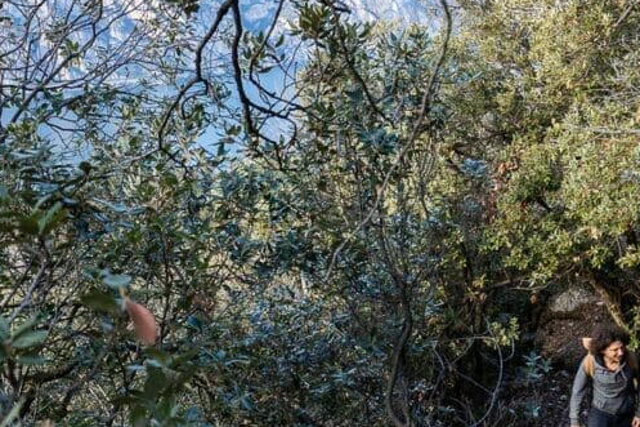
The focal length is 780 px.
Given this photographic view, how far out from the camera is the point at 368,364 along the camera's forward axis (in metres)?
4.01

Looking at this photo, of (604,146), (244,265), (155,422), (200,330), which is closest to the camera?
(155,422)

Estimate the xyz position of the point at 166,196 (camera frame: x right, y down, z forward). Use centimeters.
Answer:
(-67, -7, 332)

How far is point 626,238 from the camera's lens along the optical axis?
1048 cm

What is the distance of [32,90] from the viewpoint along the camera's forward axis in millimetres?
3275

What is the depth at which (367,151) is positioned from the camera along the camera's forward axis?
357cm

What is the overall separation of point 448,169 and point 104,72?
6.13 meters

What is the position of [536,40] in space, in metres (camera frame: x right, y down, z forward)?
(2.71, -2.22, 11.08)

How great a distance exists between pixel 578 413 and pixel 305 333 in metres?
4.76

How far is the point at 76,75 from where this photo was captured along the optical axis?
519 cm

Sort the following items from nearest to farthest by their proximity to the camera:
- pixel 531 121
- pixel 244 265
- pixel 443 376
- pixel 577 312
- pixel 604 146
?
pixel 244 265 → pixel 443 376 → pixel 604 146 → pixel 531 121 → pixel 577 312

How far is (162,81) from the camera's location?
498 centimetres

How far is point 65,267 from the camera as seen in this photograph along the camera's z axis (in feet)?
8.32

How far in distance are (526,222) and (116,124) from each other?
26.4 ft

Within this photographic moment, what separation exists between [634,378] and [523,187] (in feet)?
11.6

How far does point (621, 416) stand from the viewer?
303 inches

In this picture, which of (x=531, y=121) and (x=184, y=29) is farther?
(x=531, y=121)

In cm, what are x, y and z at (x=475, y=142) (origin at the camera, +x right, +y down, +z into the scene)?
(204, -94, 1137)

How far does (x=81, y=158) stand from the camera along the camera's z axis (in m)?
3.83

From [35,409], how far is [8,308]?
0.59 m

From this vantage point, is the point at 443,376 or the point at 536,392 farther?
the point at 536,392

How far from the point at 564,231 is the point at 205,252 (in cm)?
798

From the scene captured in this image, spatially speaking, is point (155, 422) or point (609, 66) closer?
point (155, 422)
